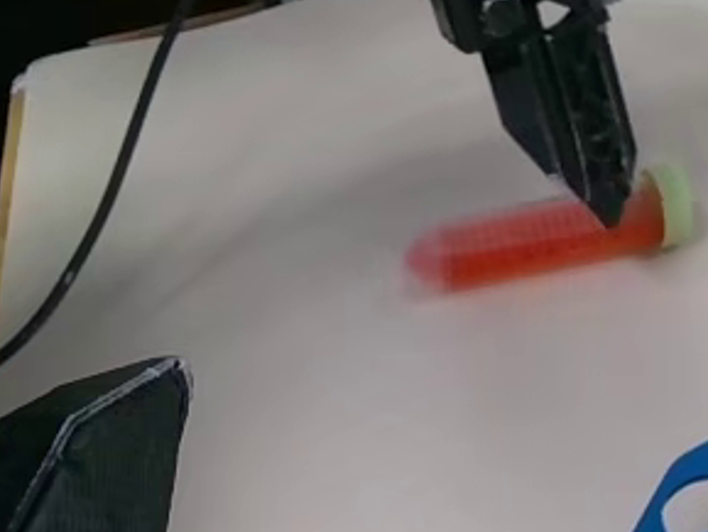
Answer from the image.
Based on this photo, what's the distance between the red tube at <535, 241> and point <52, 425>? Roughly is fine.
~30cm
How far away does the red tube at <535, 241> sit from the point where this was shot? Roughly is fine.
~36cm
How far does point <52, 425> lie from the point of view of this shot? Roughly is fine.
~8cm
